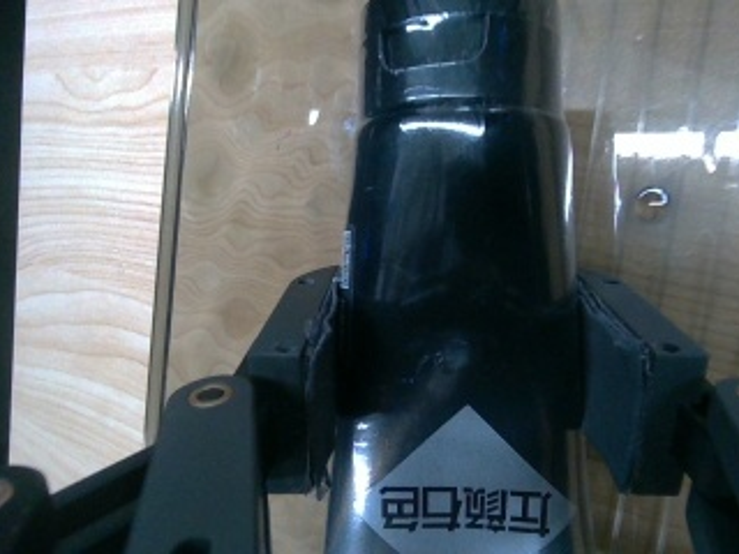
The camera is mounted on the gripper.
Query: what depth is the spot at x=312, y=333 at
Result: 78 millimeters.
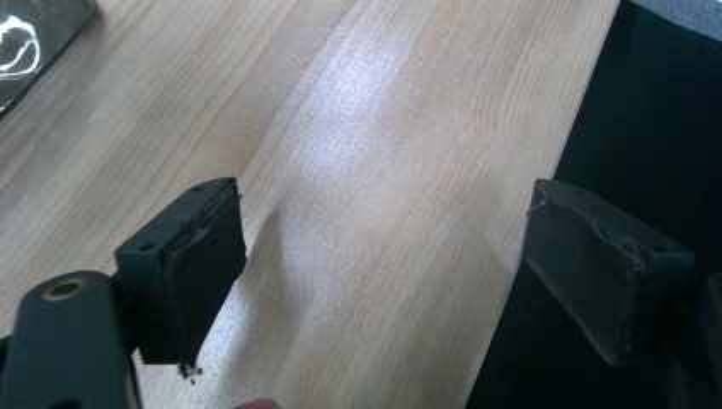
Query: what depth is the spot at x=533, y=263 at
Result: 102 millimeters.
